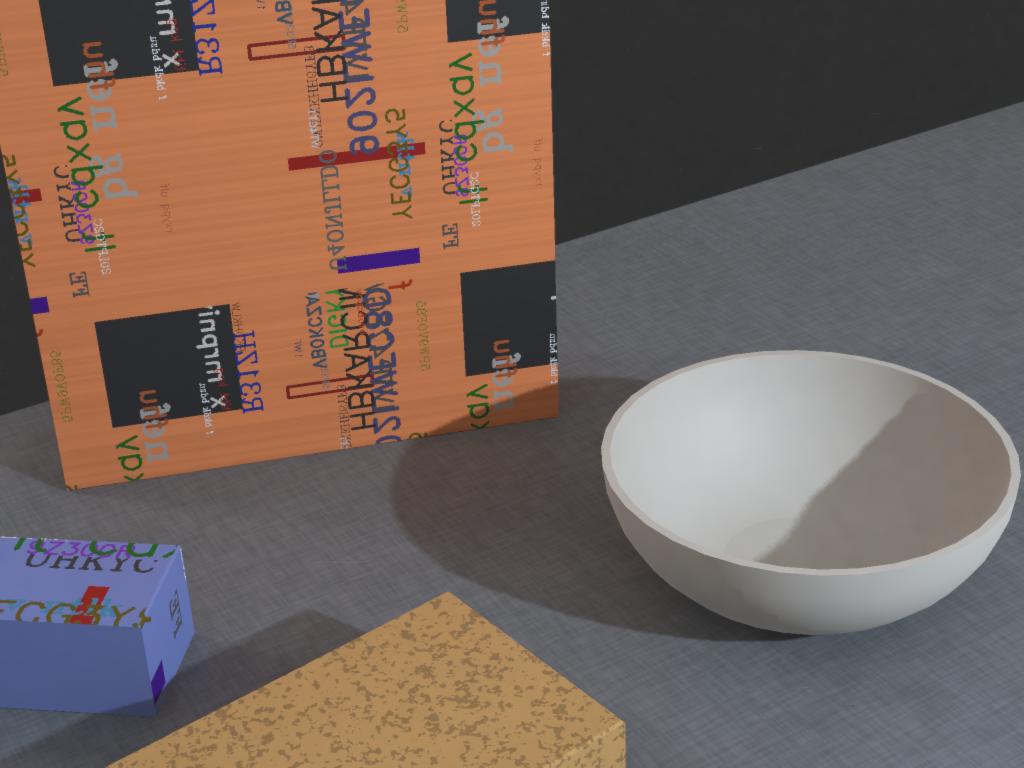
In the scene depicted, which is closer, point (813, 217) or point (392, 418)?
point (392, 418)

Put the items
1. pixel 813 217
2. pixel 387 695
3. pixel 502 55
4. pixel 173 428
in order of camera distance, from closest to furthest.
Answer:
pixel 387 695
pixel 502 55
pixel 173 428
pixel 813 217

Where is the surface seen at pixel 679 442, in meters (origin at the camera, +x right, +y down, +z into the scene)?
(0.061, 0.021, 0.643)

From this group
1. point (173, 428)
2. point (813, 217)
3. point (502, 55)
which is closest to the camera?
point (502, 55)

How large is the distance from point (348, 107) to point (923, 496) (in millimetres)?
245

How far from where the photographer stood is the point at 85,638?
1.800 ft

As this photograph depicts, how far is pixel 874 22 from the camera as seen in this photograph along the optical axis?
306.4 cm

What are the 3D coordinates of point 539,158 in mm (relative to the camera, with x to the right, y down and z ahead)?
(10, -83, 653)

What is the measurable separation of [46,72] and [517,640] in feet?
0.811

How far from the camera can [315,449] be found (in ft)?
2.270

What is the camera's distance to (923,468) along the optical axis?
63.2cm

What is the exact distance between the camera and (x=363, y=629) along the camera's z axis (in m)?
0.598

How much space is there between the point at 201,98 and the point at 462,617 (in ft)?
0.668

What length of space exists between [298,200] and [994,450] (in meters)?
0.259

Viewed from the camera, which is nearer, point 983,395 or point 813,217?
point 983,395

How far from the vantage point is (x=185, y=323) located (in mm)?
653

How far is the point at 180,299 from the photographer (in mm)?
647

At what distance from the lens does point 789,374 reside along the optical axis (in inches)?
25.69

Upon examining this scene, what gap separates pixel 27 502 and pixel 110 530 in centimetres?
4.1

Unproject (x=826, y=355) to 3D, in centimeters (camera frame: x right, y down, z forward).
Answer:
(11.5, -1.0, 64.8)

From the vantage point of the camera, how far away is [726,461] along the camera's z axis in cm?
65.0

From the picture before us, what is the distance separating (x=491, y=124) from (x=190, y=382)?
5.85 inches

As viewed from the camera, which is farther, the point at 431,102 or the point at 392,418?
the point at 392,418
